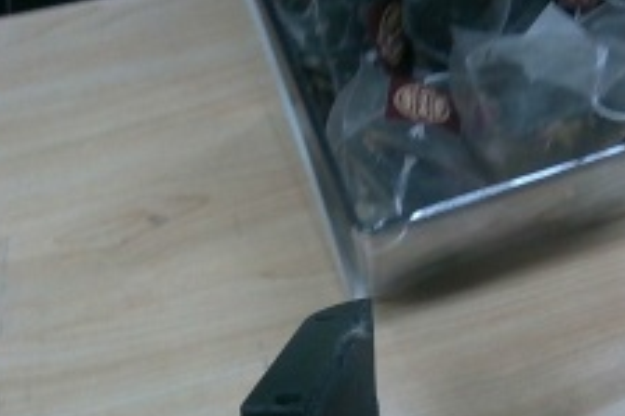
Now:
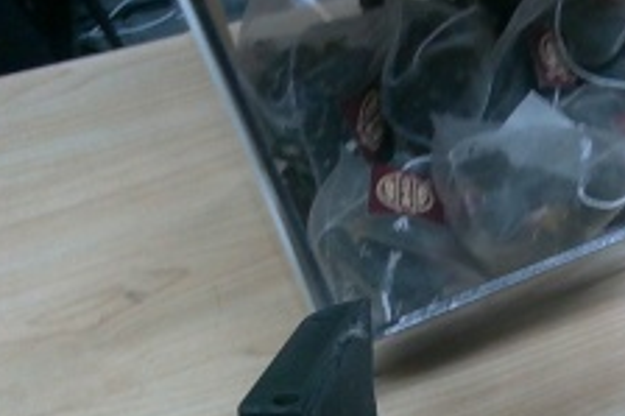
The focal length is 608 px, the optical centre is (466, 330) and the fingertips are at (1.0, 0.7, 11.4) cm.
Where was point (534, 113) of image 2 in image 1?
[552, 22]
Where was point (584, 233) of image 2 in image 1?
[596, 144]
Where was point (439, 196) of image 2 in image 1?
[456, 107]
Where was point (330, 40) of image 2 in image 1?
out of view
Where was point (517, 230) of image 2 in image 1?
[530, 140]
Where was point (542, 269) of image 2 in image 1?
[552, 174]
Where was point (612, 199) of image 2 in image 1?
out of view
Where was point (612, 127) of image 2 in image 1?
out of view
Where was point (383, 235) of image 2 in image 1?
[399, 140]
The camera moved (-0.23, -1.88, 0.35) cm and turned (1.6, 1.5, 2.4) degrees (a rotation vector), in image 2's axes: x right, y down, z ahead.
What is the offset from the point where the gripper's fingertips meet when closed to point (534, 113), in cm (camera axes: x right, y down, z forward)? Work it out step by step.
Match in image 1: (552, 22)
Lens distortion: small
With the camera's turn undone = (552, 22) rotated by (-1.6, -1.5, -2.4) degrees = (522, 41)
Disparity in y = 41 - 113 = -72 px
Pixels from centre = 41 - 330 = -289 px
Depth = (focal length * move down - pixels from centre * move ahead) / disparity = (608 * (-1.88) - (-289) * 0.35) / (-72) = (-1143.04 - (-101.15)) / (-72) = -1041.89 / (-72) = 14.5 cm
Right of the camera = (x - centre x) * depth / focal length = (534 - 466) * 14.5 / 608 = 1.6 cm
Down from the camera = (y - centre y) * depth / focal length = (113 - 330) * 14.5 / 608 = -5.2 cm
From the fingertips = (right, down, depth) - fingertips = (1.6, -5.2, 14.5) - (1.0, 0.7, 11.4) = (0.6, -5.9, 3.1) cm
Is that point where the fingertips would close? no
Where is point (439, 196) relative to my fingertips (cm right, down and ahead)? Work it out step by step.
Match in image 1: (456, 107)
Lens distortion: small
With the camera's turn undone = (456, 107) rotated by (-1.6, -1.5, -2.4) degrees = (431, 127)
Disparity in y = 127 - 196 = -69 px
Pixels from centre = 127 - 330 = -203 px
Depth = (focal length * move down - pixels from centre * move ahead) / disparity = (608 * (-1.88) - (-203) * 0.35) / (-69) = (-1143.04 - (-71.05)) / (-69) = -1071.99 / (-69) = 15.5 cm
Right of the camera = (x - centre x) * depth / focal length = (439 - 466) * 15.5 / 608 = -0.7 cm
Down from the camera = (y - centre y) * depth / focal length = (196 - 330) * 15.5 / 608 = -3.4 cm
From the fingertips = (right, down, depth) - fingertips = (-0.7, -3.4, 15.5) - (1.0, 0.7, 11.4) = (-1.7, -4.1, 4.1) cm
Is that point where the fingertips would close? no
